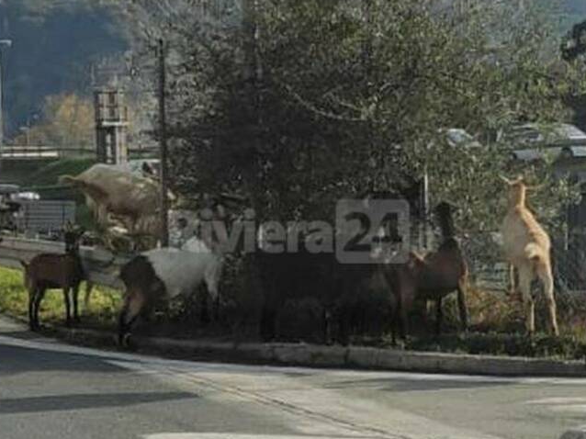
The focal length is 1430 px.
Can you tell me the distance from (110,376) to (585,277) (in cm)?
670

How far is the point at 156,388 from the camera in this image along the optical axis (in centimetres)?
1223

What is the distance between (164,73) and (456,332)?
173 inches

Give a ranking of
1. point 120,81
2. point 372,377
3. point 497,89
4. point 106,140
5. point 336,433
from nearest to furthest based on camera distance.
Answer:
point 336,433 → point 372,377 → point 497,89 → point 120,81 → point 106,140

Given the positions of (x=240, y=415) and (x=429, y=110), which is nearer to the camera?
(x=240, y=415)

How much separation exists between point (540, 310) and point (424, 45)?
3025mm

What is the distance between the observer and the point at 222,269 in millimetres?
15851

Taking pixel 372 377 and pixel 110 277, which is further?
pixel 110 277

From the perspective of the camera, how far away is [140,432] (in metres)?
10.1

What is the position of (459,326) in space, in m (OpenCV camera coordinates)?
(1.75, 1.12, 15.01)

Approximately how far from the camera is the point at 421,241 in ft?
50.7

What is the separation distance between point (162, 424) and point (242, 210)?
18.2 ft

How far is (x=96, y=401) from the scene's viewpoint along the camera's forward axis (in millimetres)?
11503

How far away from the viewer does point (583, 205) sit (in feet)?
60.3

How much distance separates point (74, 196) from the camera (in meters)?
41.6

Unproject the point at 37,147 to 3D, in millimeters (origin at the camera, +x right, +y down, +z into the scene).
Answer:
(-14094, -3972, 79192)

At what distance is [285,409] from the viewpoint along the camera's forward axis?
37.1 ft

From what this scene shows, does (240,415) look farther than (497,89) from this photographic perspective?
No

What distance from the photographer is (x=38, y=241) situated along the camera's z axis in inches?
798

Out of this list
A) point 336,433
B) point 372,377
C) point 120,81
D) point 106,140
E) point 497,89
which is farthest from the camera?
point 106,140

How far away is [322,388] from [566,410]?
227 cm

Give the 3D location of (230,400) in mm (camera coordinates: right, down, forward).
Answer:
(-513, 1478, 11678)

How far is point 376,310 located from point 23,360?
3.58 meters
